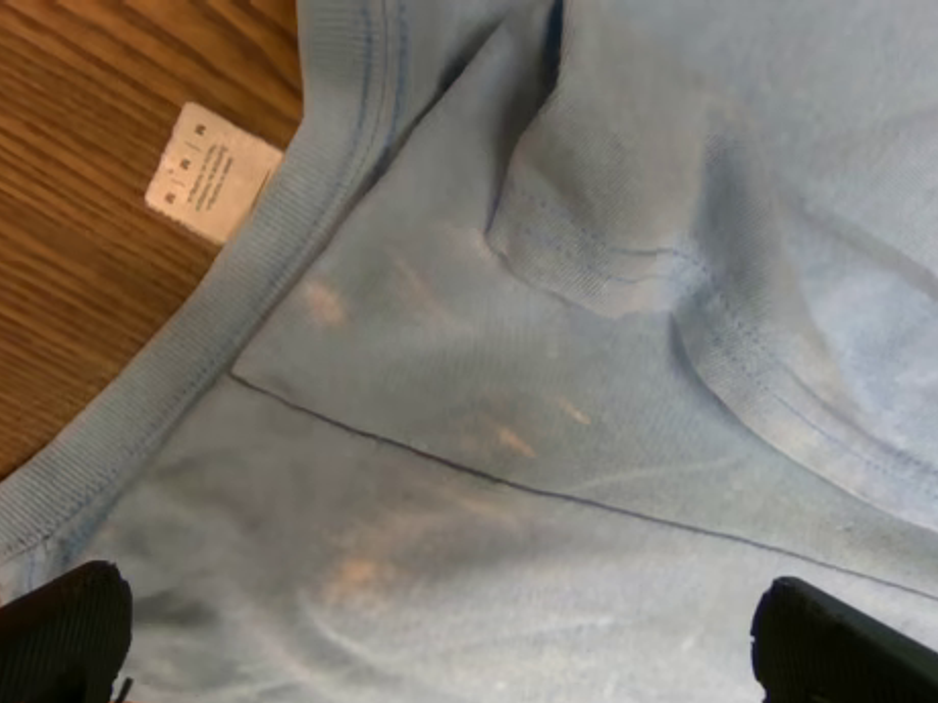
What's the 3D distance the cloth near [608, 367] to the white tag near [204, 168] in centimetres?
Answer: 10.9
will need to grip the white tag near [204, 168], how wide is it
In centimetres, please.
Answer: 2.3
Please report the distance between the lens and the cloth near [608, 367]. In centimetres, please.
Answer: 17.0
